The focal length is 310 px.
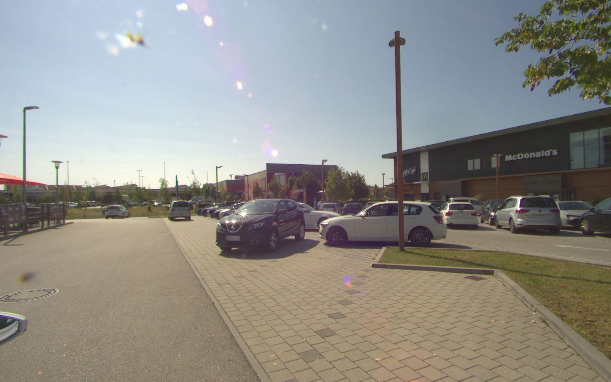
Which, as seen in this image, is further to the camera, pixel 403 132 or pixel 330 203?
pixel 330 203

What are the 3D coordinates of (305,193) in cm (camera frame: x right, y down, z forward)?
(7, 29, 4271)

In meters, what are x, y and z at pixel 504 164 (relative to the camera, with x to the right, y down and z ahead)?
(24.62, -3.14, 38.88)

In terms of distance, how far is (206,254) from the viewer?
9.23 metres

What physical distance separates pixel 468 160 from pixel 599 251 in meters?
37.8

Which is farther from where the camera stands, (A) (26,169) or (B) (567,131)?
(B) (567,131)

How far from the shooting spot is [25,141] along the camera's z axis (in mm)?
15410

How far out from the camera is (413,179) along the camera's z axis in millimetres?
52356

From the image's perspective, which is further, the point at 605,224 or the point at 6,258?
the point at 605,224

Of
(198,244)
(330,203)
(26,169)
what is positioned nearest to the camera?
(198,244)

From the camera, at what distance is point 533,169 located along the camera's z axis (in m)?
35.9

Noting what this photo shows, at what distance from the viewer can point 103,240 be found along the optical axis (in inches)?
489

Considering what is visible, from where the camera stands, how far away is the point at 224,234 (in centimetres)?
917

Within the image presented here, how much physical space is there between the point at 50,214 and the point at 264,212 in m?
15.1

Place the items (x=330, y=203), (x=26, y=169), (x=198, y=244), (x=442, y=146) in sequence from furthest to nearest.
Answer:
1. (x=442, y=146)
2. (x=330, y=203)
3. (x=26, y=169)
4. (x=198, y=244)

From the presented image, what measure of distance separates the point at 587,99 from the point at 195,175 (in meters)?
47.1

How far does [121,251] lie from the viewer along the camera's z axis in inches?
377

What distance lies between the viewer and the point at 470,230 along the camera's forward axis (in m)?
15.9

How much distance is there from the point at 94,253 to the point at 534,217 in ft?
54.6

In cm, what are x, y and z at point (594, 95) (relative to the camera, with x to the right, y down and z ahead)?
(369, -116, 403)

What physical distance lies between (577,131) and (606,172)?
4.78 m

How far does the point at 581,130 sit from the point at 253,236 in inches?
1498

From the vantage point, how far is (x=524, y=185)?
36752 mm
